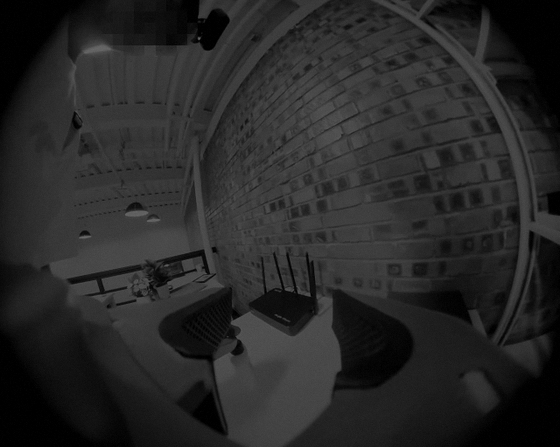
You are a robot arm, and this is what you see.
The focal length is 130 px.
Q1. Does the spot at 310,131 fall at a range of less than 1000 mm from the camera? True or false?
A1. true

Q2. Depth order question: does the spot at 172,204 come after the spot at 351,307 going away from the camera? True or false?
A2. true

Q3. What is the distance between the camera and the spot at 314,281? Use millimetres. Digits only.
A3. 403

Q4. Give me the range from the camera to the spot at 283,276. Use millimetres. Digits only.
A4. 704

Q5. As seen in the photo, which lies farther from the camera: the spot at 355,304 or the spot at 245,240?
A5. spot at 245,240

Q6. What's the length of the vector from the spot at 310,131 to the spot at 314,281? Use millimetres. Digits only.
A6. 568

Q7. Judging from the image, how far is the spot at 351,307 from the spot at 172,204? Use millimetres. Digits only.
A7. 5186

